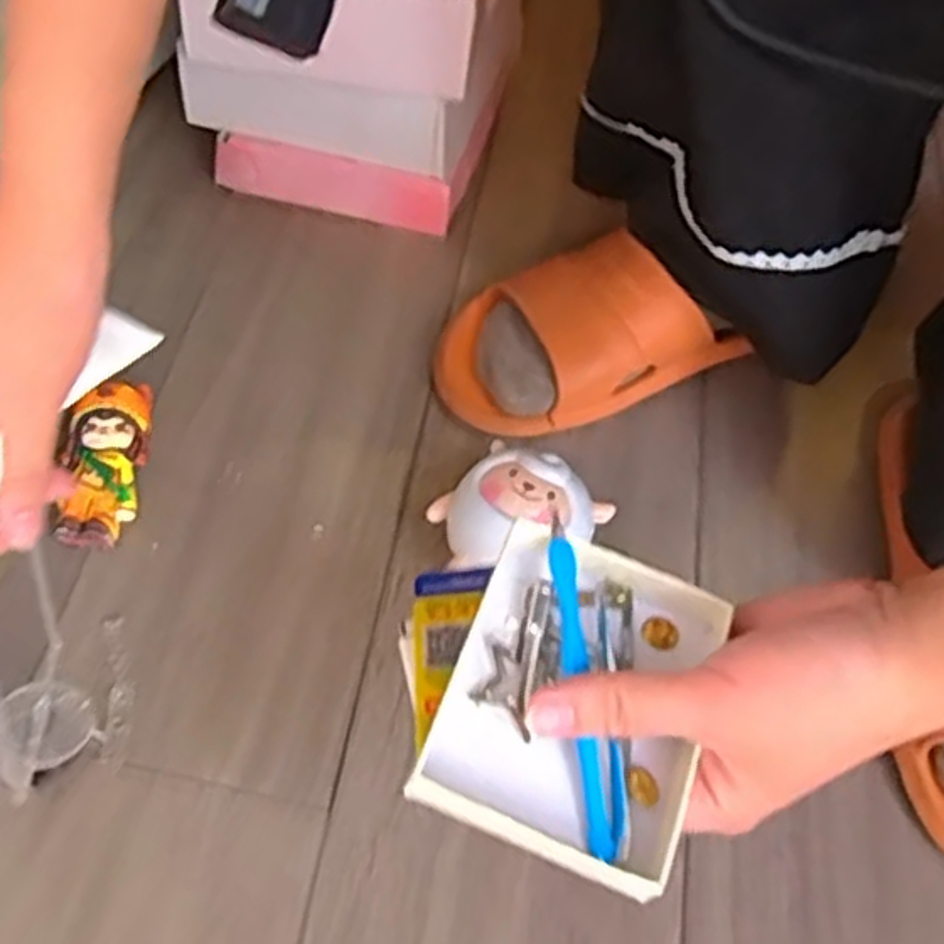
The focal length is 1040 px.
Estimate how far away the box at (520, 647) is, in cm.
30.4
